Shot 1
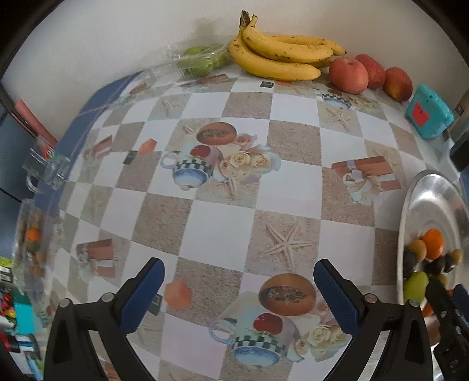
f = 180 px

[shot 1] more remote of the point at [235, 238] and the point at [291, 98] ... the point at [291, 98]
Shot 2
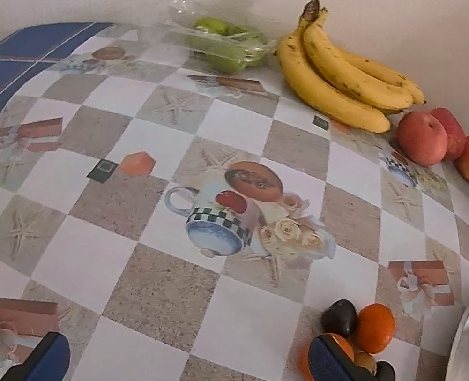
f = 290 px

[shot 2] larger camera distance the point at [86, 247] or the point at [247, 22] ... the point at [247, 22]
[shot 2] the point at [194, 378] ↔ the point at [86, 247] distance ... 124mm
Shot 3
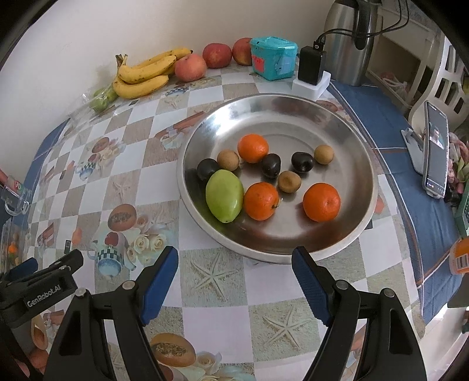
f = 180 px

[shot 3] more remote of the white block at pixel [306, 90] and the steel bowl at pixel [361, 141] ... the white block
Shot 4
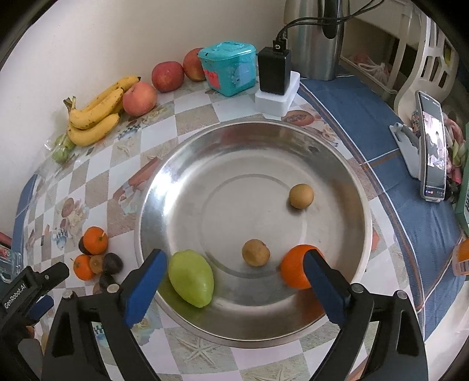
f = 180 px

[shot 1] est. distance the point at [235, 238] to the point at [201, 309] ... 76mm
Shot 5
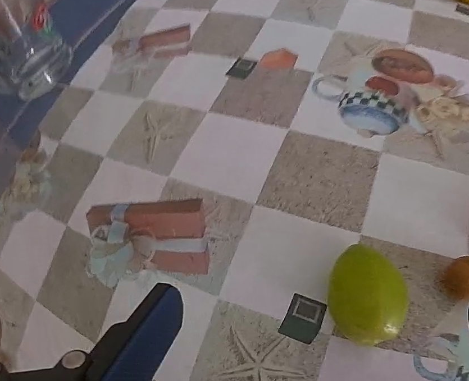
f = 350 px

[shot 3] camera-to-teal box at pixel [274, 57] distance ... 249mm
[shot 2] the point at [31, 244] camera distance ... 183mm
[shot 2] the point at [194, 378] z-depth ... 154mm
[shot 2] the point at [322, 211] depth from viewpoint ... 251mm
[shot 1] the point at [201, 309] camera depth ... 146mm
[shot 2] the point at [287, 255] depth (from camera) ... 219mm
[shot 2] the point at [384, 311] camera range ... 175mm
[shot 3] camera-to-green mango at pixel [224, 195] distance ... 166mm
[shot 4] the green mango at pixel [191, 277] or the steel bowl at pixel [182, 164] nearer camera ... the green mango
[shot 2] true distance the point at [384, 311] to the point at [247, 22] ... 419mm
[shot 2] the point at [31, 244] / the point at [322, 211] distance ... 249mm
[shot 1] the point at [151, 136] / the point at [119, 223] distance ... 137mm
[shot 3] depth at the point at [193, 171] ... 198mm
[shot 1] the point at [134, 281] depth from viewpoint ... 76mm
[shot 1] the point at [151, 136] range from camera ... 234mm
